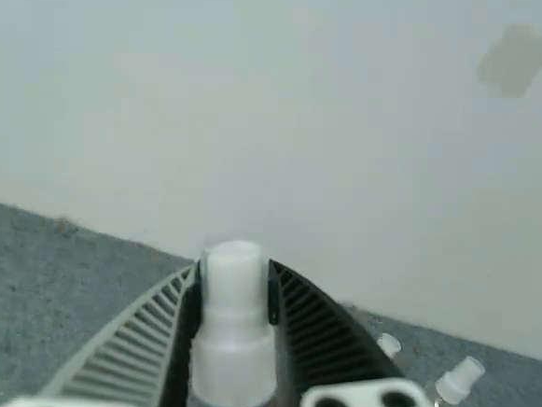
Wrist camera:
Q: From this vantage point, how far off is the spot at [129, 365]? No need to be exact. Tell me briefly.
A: Measured from the camera, the spot at [129, 365] is 8 centimetres away.
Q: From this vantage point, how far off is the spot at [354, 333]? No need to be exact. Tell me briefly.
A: Measured from the camera, the spot at [354, 333] is 9 centimetres away.
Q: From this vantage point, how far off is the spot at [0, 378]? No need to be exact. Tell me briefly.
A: Measured from the camera, the spot at [0, 378] is 33 centimetres away.
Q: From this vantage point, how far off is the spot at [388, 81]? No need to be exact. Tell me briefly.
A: Measured from the camera, the spot at [388, 81] is 40 centimetres away.
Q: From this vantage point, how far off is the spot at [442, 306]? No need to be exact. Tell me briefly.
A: Measured from the camera, the spot at [442, 306] is 55 centimetres away.
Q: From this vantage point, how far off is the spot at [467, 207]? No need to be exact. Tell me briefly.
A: Measured from the camera, the spot at [467, 207] is 47 centimetres away.
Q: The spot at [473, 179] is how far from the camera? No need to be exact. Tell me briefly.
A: From the lens, the spot at [473, 179] is about 45 centimetres away.
